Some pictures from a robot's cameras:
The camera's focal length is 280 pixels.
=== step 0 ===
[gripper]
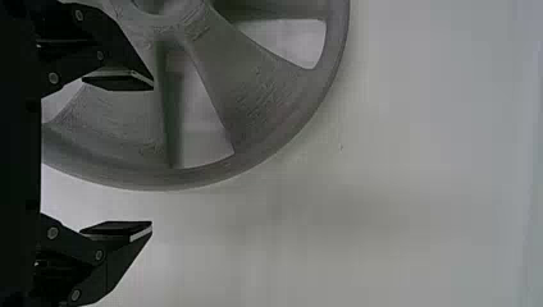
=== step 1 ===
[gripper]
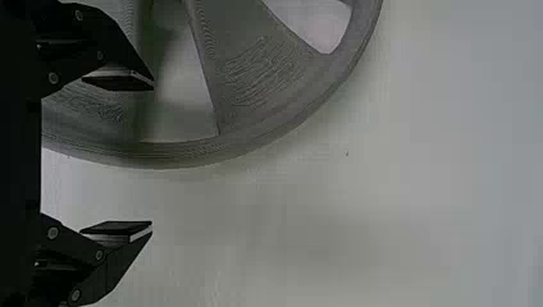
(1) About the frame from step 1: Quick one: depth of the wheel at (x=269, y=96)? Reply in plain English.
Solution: Somewhere near 191 millimeters.
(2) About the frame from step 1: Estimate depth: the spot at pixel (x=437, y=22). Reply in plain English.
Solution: The camera is 239 millimeters from the spot at pixel (x=437, y=22).
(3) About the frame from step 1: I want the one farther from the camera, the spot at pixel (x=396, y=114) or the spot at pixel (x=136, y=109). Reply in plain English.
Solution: Farther: the spot at pixel (x=396, y=114)
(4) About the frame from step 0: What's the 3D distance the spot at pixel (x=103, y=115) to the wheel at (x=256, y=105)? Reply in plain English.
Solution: ~120 millimeters
